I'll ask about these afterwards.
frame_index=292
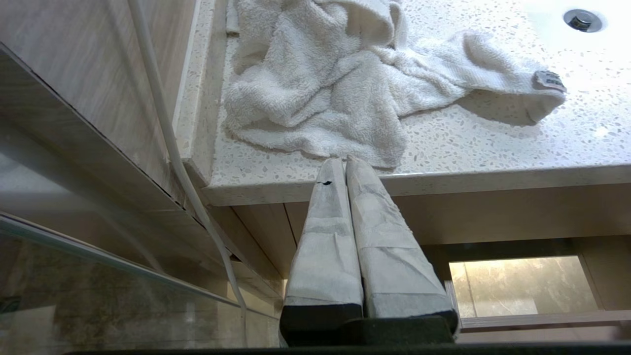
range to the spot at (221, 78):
29.3 centimetres
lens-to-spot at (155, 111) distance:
20.8 centimetres
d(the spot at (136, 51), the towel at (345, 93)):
14.8 centimetres
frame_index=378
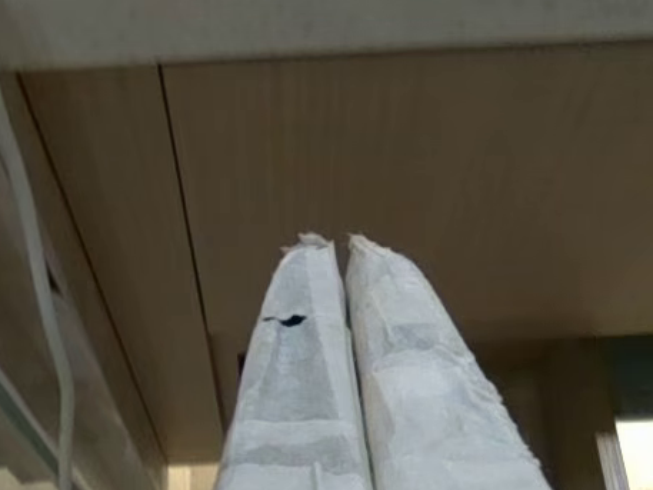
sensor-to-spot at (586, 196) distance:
49.4 centimetres
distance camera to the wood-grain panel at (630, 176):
48.2 centimetres
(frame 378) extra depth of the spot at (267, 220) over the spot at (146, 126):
7.6 centimetres
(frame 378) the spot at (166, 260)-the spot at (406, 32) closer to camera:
The spot at (406, 32)
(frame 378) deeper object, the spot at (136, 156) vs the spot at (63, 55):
The spot at (136, 156)
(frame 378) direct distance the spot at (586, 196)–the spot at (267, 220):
16.7 centimetres
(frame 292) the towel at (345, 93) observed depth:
25.6 centimetres
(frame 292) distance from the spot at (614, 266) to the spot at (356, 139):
75.0 centimetres
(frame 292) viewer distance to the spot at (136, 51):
19.0 centimetres
